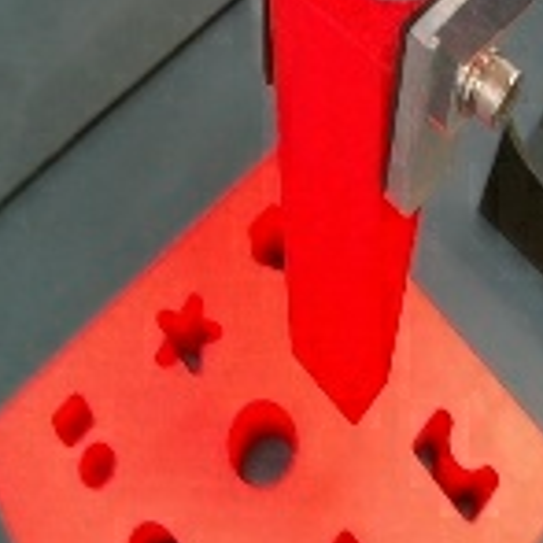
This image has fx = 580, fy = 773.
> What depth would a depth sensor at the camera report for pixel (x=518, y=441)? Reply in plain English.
About 11.8 in.
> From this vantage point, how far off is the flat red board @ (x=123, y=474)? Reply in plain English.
I'd estimate 12.1 in.
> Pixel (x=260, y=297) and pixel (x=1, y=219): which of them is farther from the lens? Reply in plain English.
Pixel (x=1, y=219) sits farther back.
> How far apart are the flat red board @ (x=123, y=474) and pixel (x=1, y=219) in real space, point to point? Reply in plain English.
Close to 8.0 in.
